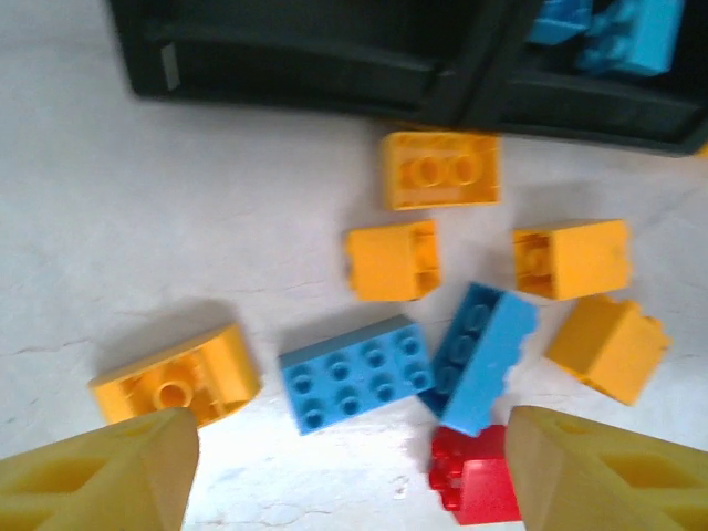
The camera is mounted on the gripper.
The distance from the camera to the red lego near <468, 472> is 0.190 m.
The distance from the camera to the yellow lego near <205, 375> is 0.170 m.
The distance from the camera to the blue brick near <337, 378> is 0.182 m.
